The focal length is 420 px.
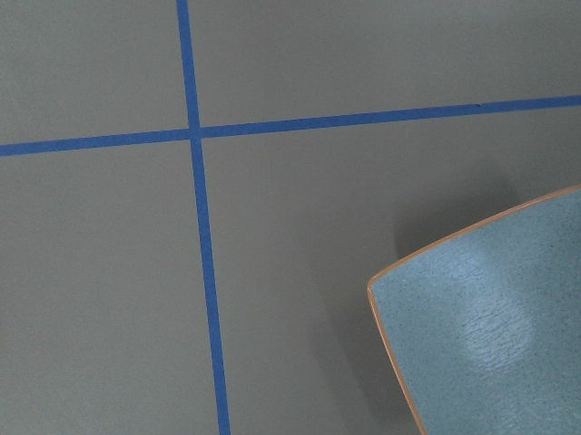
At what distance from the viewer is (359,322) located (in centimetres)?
39.8

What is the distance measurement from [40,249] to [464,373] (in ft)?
1.262

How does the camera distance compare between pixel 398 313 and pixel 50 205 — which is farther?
pixel 50 205

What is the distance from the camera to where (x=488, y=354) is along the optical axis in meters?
0.349

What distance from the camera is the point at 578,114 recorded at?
40.9 centimetres

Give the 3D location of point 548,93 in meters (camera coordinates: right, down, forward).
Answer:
(0.250, -0.122, 0.407)

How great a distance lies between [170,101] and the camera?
0.387 metres

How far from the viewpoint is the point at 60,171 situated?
0.382m

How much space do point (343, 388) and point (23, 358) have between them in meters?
0.296

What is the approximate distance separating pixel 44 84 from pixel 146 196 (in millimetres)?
136

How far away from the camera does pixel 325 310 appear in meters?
0.396

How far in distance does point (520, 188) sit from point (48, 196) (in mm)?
442

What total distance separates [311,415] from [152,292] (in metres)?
0.188

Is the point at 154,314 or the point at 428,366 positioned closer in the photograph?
the point at 428,366

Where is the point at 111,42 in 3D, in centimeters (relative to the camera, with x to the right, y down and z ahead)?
(-16.4, -16.2, 38.3)

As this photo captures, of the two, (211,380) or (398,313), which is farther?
(211,380)

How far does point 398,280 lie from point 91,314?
0.276 meters

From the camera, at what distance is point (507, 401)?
0.346 meters

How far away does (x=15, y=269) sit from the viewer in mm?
381

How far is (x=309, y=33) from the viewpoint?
394 millimetres

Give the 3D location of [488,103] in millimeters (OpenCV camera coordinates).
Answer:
(190, -111, 404)
